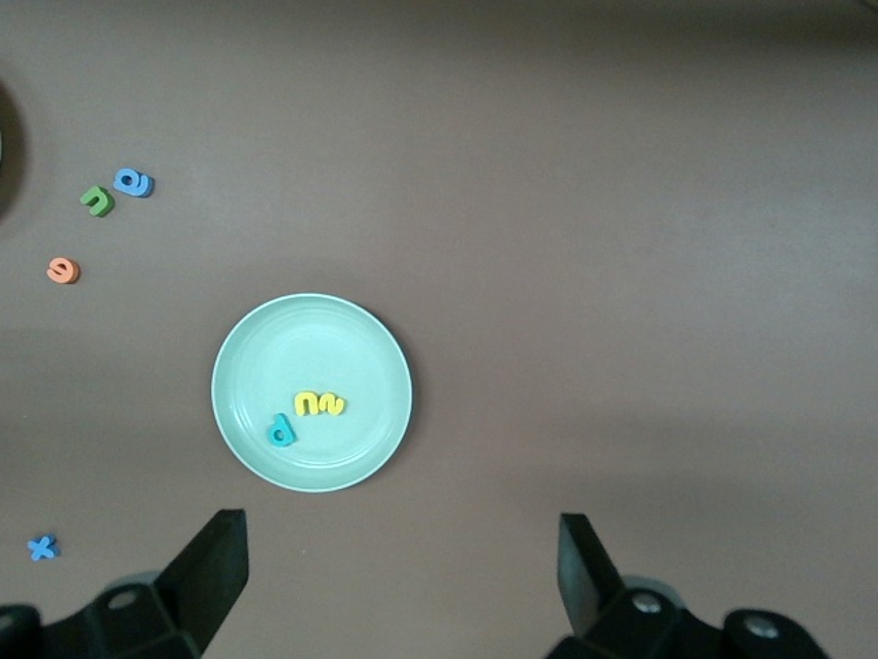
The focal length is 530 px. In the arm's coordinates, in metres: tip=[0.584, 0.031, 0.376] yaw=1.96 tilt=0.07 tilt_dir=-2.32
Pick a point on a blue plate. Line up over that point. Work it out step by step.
Blue plate: pixel (309, 342)
Where the gripper would land: (439, 370)
Gap right in the picture ~ -0.131 m
Gap up in the picture ~ 0.030 m
Picture right, in the arm's axes = (cos(yaw), sin(yaw)) = (cos(1.96), sin(1.96)) = (-0.379, 0.925)
Picture up, in the arm's axes = (-sin(yaw), cos(yaw)) = (-0.925, -0.379)
Move = gap right * picture right + gap up * picture up = -0.131 * (-0.379, 0.925) + 0.030 * (-0.925, -0.379) = (0.022, -0.133) m
Target = tip + move = (0.584, 0.031) + (0.022, -0.133) = (0.606, -0.102) m
Distance to move = sqrt(0.022**2 + (-0.133)**2) = 0.135 m
Lined up to begin with (within 0.02 m)? 0.135 >= 0.02, so no
